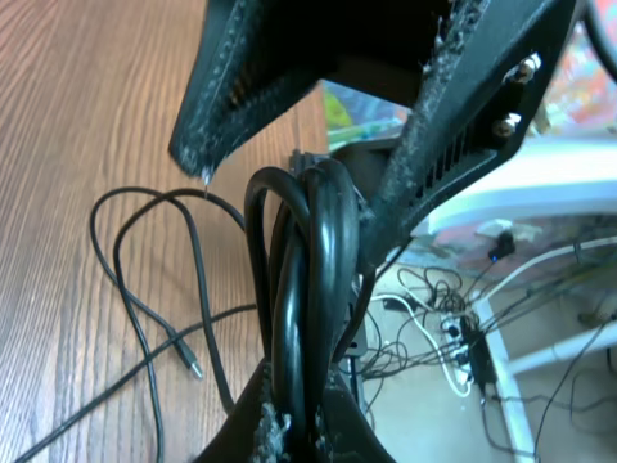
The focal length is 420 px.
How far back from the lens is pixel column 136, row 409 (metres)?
The camera is 0.322 metres from pixel column 136, row 409.
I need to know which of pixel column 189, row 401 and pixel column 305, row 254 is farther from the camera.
Pixel column 189, row 401, by depth.
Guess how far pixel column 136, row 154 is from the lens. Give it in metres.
The camera is 0.438 metres from pixel column 136, row 154.
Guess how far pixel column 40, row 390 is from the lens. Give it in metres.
0.303 metres from the camera.
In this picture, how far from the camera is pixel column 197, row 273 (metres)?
Pixel column 197, row 273 sits about 0.399 metres away.
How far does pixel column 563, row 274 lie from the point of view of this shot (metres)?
Roughly 1.251 metres from the viewpoint.
